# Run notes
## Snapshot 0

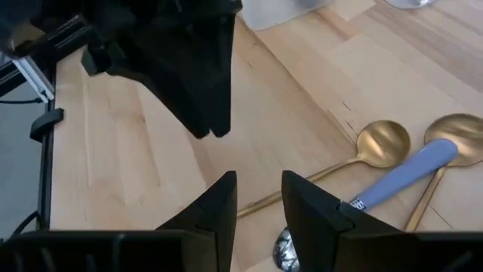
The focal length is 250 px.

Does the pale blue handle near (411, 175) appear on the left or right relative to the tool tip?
right

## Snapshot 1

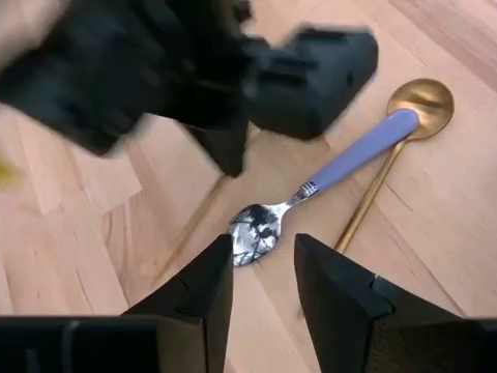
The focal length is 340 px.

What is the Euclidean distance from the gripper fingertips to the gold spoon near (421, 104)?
~18.0 centimeters

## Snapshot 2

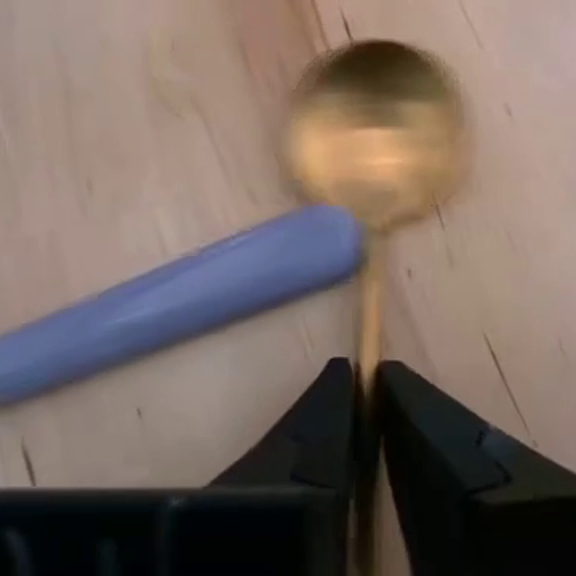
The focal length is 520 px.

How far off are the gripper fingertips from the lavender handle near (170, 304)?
~4.6 centimeters

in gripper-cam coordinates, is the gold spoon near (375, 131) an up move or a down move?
up

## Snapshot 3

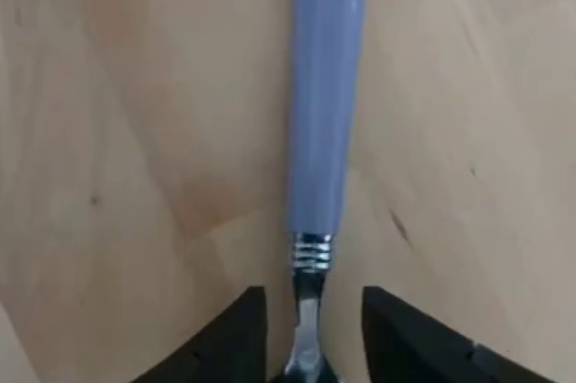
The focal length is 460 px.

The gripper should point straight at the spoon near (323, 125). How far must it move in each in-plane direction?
0.0 centimeters to the right; 4.0 centimeters up

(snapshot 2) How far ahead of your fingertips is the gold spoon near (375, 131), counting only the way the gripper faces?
~2.9 centimeters

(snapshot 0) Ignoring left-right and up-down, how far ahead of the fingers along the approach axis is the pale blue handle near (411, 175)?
~7.0 centimeters

